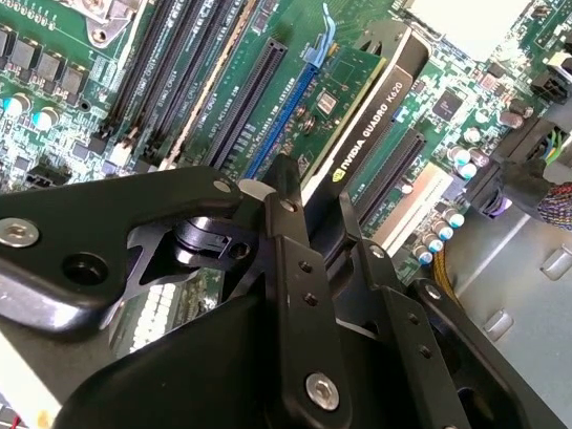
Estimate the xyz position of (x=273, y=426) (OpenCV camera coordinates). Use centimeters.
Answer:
(-0.2, 3.1, 6.2)

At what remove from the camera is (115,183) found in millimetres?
89

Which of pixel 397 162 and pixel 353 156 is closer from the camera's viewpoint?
pixel 353 156

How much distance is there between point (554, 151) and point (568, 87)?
0.045 metres

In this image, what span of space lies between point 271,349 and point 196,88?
146 mm

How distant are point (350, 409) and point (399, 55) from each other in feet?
0.320

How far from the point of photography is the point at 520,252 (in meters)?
0.198

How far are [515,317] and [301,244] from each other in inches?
5.42

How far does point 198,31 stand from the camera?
17.7 cm

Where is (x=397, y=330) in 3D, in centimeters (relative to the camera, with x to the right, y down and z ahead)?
(2.3, 2.5, 8.8)

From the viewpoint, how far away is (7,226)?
0.217ft

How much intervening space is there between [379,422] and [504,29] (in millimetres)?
178

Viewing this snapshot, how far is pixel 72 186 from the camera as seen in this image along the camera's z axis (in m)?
0.082

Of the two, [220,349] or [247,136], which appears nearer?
[220,349]

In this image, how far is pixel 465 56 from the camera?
7.55 inches

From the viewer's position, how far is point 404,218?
8.35 inches

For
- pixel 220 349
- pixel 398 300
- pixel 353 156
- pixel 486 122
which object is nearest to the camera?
pixel 220 349

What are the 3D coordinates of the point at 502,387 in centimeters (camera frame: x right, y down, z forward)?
(4.6, 3.7, 8.8)

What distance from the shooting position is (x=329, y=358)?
0.071m

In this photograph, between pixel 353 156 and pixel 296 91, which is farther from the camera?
pixel 296 91

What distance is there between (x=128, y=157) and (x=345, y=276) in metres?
0.118

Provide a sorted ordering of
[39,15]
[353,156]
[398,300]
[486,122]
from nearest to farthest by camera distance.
[398,300] → [353,156] → [39,15] → [486,122]

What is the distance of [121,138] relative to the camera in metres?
0.186
